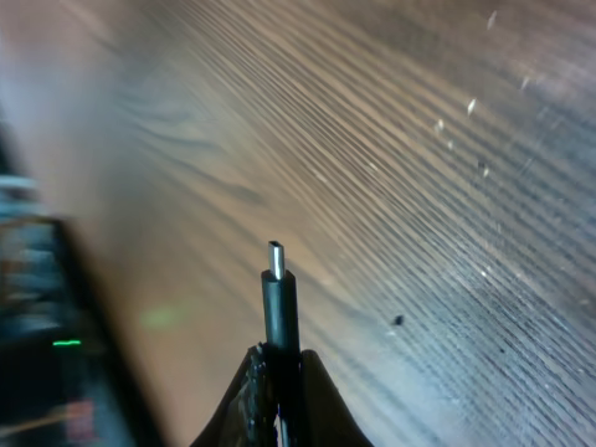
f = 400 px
> Which one's nearer, point (221,163) or point (384,21)?
Looking at point (221,163) and point (384,21), what sits nearer the lens is point (384,21).
> Find the distance between point (561,329) and the camera.
Point (561,329) sits 107 mm from the camera.
> Determine whether point (169,75) is positioned at a distance of less than 500 mm from the camera. Reply YES or NO.
YES
> From the camera, how far is point (340,189)?
The estimated depth of point (340,189) from the camera is 152 mm.
> I want to know how far point (126,20) is from the camera.
In this image, the depth of point (126,20) is roughly 257 mm.
> Distance between point (428,298) and point (221,163) please
Going straight from point (428,298) to point (221,163) covers 121 mm.
> Give me the depth of point (428,298).
The estimated depth of point (428,298) from the camera is 132 mm.
> Estimate the real-world distance between point (384,21) and point (126,20).
In the real scene, point (384,21) and point (126,20) are separated by 199 mm, point to point.
